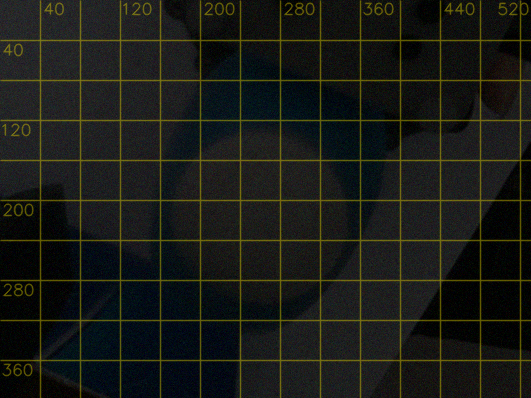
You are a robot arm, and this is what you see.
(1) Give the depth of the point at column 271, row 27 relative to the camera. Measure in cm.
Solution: 9.2 cm.
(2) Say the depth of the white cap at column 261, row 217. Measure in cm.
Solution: 8.6 cm.
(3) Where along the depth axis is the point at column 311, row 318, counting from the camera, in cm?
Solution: 40.8 cm.
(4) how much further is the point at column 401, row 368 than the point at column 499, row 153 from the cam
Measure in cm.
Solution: 83.3 cm.
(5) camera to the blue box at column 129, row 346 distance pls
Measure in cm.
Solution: 28.1 cm.
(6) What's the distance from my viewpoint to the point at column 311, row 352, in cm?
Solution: 41.7 cm.
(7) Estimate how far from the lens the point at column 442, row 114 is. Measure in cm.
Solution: 8.9 cm.
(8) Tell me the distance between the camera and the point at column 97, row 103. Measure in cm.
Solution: 35.7 cm.
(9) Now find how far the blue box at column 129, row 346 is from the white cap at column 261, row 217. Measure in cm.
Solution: 22.6 cm.
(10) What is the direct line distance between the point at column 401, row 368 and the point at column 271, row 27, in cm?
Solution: 124.4 cm.
